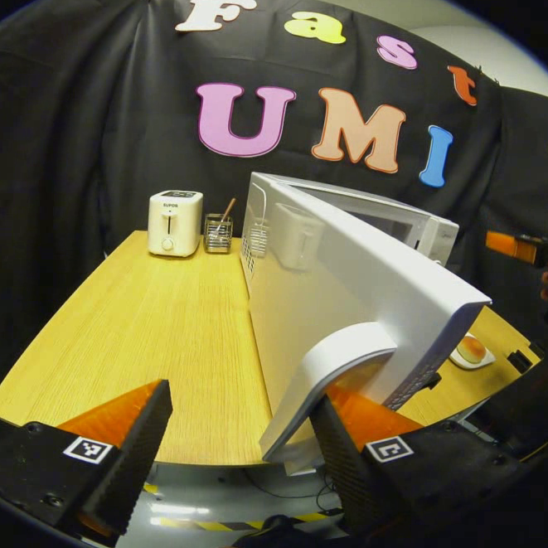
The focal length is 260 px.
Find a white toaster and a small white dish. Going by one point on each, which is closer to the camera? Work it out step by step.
White toaster: pixel (174, 217), depth ≈ 58.3 cm
Small white dish: pixel (454, 356), depth ≈ 34.5 cm
Depths: 34.5 < 58.3
Closer to the camera: small white dish
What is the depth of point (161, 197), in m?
0.58
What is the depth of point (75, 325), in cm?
34.9
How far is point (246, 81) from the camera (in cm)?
62.0
